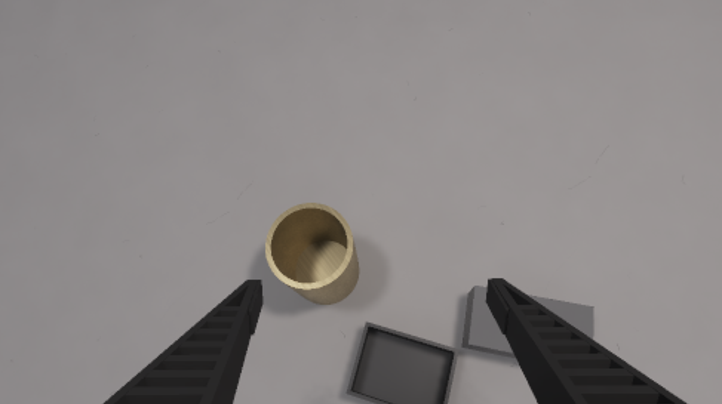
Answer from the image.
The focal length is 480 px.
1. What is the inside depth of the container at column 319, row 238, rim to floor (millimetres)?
89 mm
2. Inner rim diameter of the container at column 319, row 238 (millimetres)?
59 mm
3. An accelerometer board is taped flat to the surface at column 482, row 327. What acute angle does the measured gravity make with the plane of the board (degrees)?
90°
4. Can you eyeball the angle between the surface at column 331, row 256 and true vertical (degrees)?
90°
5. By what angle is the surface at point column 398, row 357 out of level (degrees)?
0°
